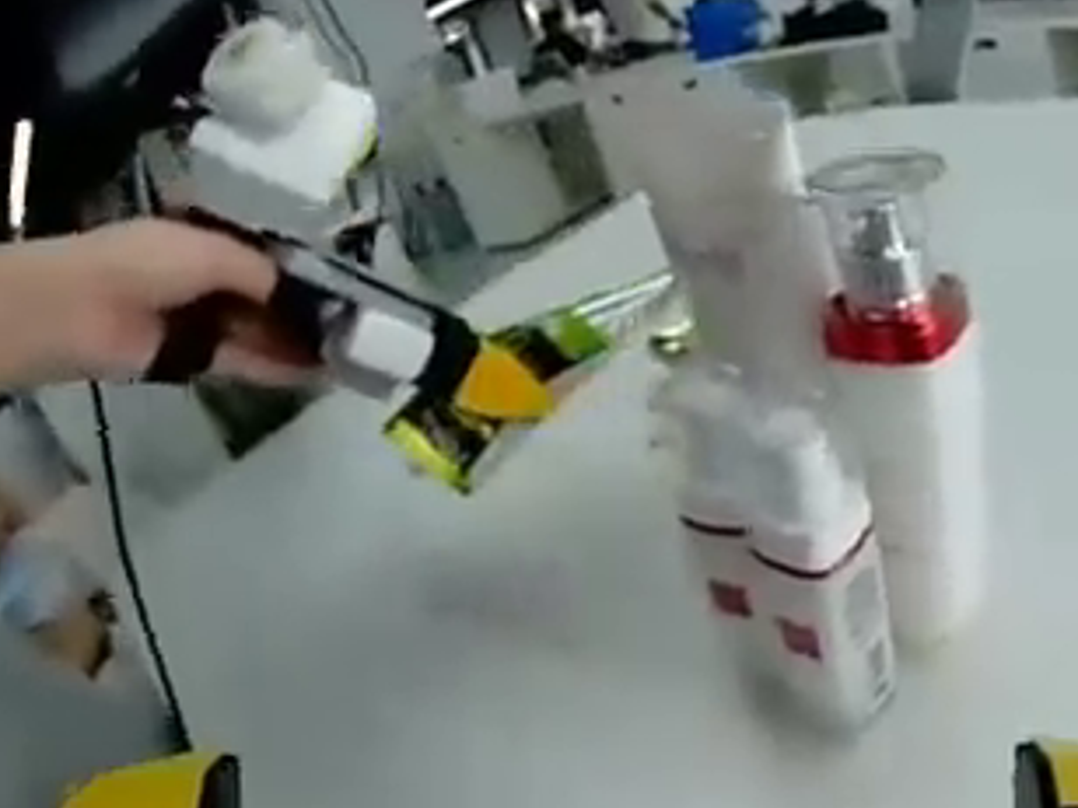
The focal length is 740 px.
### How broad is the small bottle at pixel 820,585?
approx. 3.4 centimeters

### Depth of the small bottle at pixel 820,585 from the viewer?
approx. 18.8 centimeters

